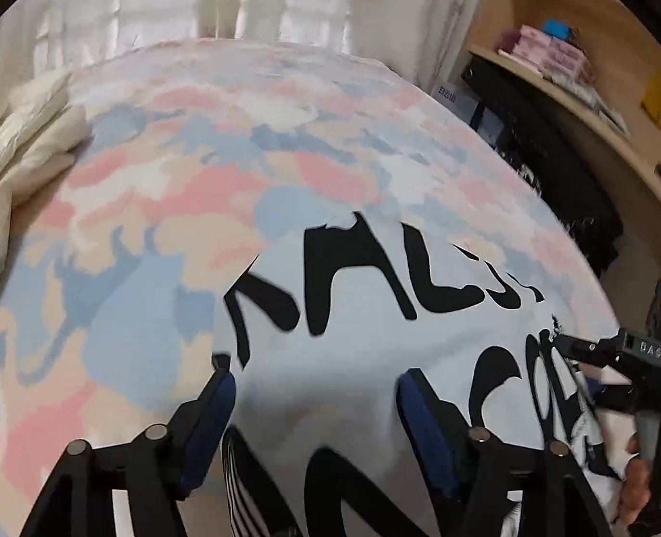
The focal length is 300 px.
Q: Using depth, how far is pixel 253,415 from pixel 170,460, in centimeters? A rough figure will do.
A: Approximately 5 centimeters
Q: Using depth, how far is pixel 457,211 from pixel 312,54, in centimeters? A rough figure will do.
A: Approximately 70 centimeters
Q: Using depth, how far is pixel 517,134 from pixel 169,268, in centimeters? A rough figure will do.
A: Approximately 93 centimeters
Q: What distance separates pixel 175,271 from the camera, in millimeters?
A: Approximately 197 millimeters
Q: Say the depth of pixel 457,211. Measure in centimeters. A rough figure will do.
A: Approximately 34 centimeters
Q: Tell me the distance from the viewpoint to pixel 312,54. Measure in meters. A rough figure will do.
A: Approximately 0.71 meters
